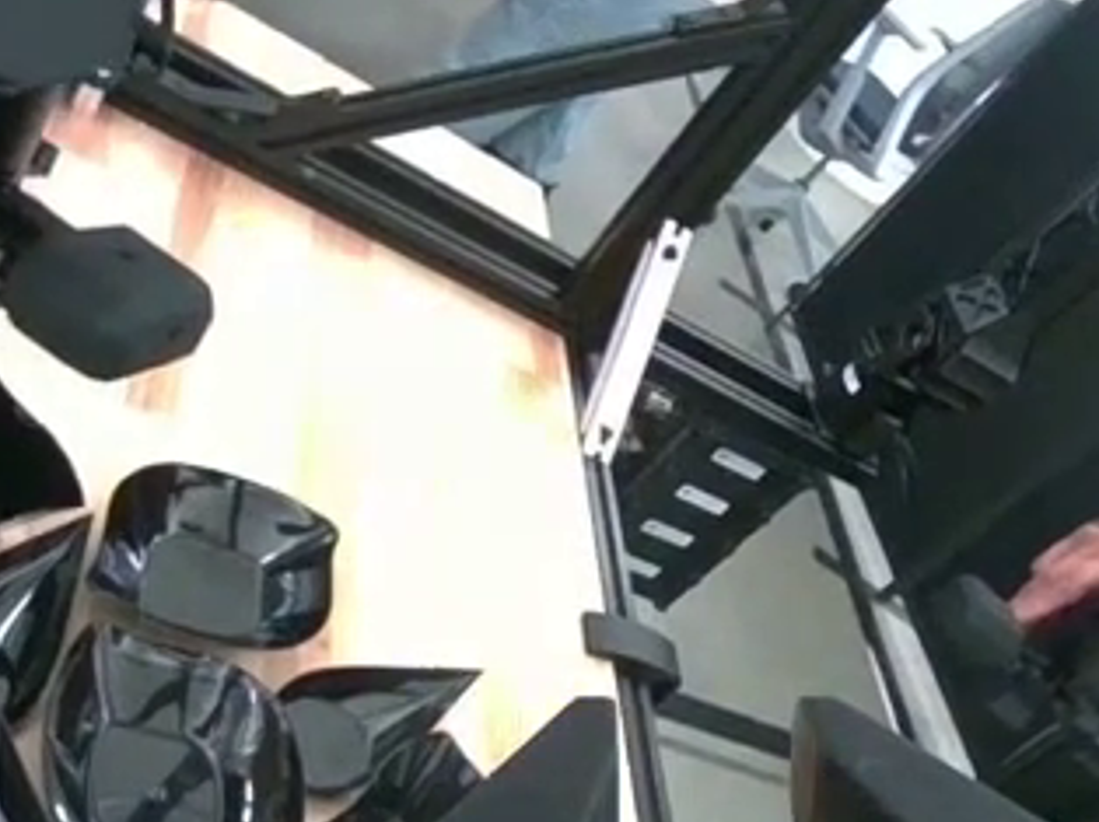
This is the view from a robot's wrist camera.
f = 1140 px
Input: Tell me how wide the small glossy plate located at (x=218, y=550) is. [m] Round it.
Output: 0.09 m
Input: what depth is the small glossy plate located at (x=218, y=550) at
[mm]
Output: 430 mm
